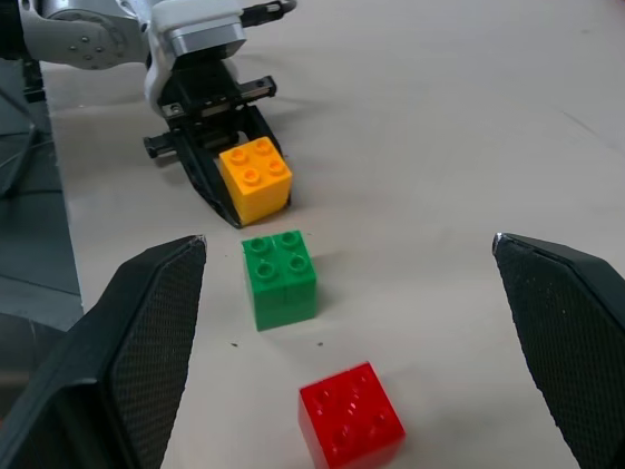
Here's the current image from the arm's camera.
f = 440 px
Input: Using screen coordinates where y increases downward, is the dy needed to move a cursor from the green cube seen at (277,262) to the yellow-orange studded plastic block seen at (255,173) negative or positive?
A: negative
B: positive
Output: A
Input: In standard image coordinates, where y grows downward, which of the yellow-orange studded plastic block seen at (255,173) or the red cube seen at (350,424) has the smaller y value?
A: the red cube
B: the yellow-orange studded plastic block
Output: B
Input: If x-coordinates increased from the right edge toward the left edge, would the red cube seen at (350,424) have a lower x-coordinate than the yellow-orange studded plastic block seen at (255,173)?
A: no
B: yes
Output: B
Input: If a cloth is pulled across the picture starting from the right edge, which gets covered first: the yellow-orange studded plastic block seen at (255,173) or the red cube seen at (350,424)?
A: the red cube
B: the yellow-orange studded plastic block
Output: A
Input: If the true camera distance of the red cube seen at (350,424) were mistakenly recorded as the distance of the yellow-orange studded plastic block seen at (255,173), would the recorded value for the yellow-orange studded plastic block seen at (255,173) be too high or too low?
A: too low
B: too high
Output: A
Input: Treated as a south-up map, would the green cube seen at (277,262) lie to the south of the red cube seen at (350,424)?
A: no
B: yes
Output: B
